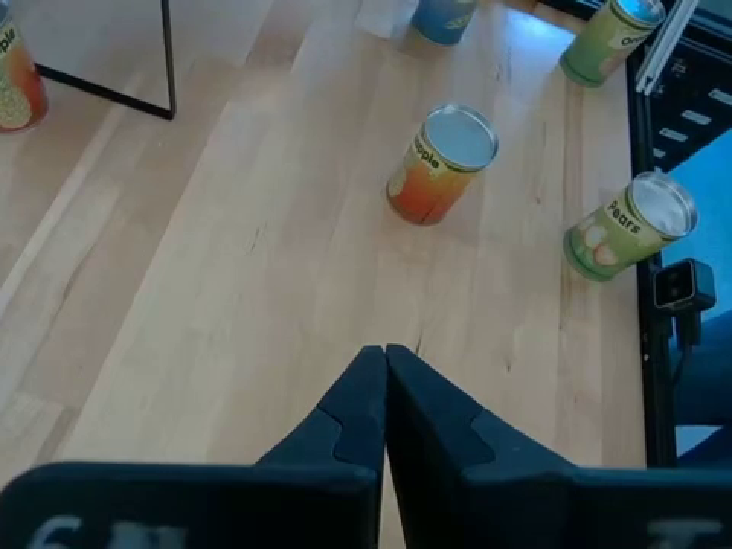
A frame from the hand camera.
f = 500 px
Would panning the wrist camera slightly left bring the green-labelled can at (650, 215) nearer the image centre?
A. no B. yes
A
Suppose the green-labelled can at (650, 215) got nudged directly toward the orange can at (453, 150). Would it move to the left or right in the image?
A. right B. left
B
